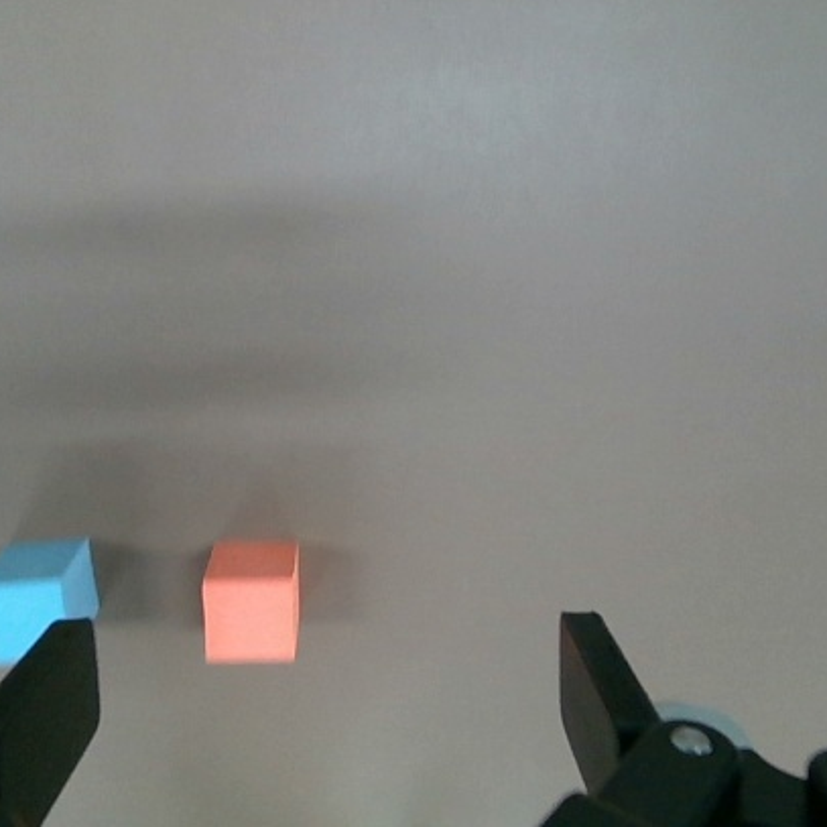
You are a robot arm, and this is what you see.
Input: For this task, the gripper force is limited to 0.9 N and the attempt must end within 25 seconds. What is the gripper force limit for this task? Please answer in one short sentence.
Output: The gripper force limit is 0.9 N.
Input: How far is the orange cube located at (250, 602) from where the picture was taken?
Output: Around 53 centimetres.
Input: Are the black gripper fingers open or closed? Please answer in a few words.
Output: Open, spread wide apart
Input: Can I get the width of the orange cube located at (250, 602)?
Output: 7 centimetres wide.
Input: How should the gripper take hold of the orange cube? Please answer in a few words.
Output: Grip gently by opposite sides
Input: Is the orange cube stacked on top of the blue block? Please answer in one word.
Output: No
